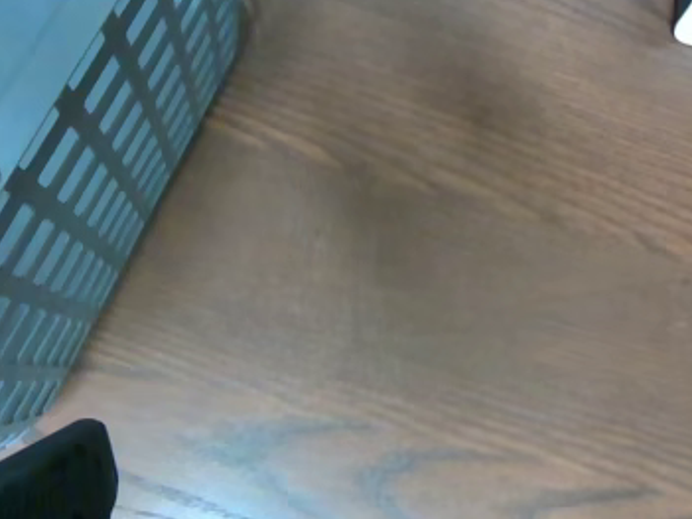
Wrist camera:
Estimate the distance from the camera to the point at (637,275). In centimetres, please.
49.7
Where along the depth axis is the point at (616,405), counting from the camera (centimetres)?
47.5
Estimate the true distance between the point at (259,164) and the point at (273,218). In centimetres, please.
4.5
